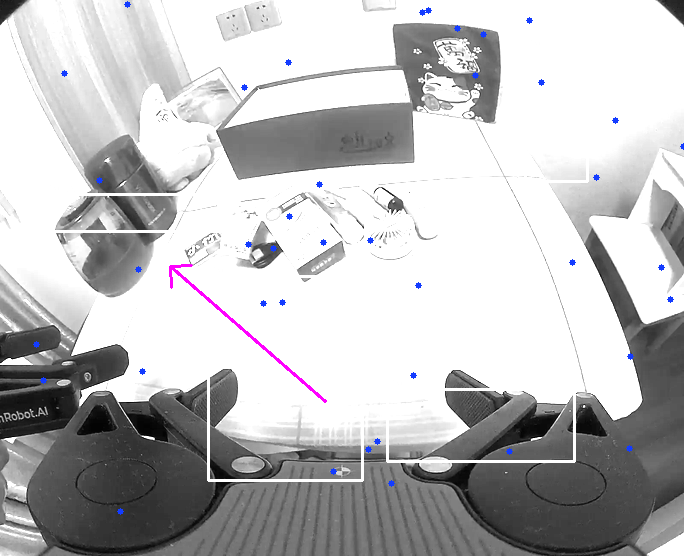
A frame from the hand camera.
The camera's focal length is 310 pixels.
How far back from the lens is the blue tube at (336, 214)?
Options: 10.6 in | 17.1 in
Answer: 17.1 in
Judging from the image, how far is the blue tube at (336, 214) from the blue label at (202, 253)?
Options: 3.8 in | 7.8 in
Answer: 7.8 in
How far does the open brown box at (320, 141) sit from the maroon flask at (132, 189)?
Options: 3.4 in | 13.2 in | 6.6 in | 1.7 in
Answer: 13.2 in
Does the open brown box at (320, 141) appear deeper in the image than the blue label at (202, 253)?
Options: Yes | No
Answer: Yes
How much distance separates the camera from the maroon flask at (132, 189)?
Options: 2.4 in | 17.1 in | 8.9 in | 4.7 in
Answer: 17.1 in
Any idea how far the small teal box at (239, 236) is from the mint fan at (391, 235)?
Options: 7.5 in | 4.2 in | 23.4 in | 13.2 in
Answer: 7.5 in
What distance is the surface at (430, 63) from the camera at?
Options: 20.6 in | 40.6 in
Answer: 20.6 in
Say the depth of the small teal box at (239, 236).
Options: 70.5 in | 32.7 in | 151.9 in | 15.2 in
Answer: 15.2 in
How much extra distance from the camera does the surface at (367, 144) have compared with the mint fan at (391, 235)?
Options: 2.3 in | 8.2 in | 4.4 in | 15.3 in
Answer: 4.4 in
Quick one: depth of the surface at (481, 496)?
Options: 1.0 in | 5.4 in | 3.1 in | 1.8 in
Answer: 1.8 in
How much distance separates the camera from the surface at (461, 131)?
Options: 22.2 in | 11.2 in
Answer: 22.2 in
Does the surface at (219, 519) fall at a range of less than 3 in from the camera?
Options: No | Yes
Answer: Yes
